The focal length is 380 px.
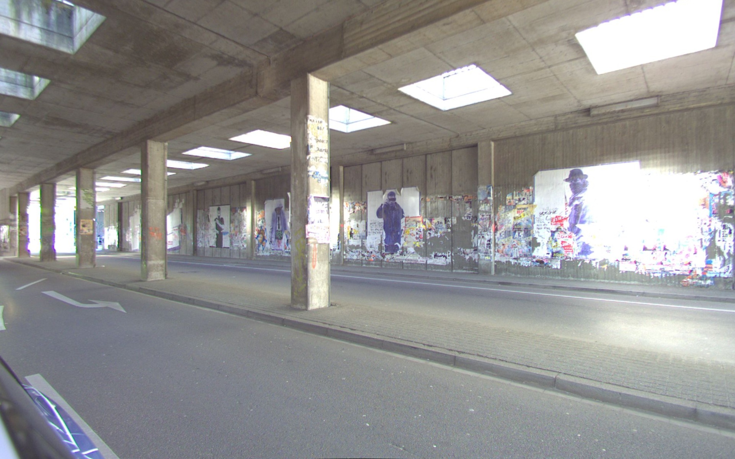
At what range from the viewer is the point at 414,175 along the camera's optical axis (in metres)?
15.1

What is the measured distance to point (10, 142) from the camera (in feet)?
45.9

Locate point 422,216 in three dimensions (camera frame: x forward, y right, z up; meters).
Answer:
(14.89, 2.36, 0.44)

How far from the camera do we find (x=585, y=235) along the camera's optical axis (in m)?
11.2

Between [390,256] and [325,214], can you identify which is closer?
[325,214]

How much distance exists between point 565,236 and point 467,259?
3290mm

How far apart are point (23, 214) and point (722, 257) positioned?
34993 mm

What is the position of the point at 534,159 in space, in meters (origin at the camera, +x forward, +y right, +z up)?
(12.16, 5.49, 2.14)

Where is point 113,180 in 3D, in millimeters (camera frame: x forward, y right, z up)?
(24378, -15825, 2963)

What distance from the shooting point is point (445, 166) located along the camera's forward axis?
46.9ft

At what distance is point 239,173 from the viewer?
22.0 meters

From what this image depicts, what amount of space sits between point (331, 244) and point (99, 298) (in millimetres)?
6249

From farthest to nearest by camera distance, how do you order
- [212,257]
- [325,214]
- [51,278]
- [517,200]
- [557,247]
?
[212,257], [51,278], [517,200], [557,247], [325,214]

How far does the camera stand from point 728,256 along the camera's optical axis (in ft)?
30.4

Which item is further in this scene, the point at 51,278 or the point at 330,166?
the point at 51,278

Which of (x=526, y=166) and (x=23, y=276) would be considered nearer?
(x=526, y=166)

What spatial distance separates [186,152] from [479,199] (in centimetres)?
1185

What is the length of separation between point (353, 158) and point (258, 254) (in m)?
8.66

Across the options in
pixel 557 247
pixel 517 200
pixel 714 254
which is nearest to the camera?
pixel 714 254

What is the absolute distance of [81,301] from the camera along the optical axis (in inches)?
341

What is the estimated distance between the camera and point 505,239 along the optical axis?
12737 mm

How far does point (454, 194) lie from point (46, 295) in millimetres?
12547

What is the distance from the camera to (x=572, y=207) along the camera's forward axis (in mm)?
11445
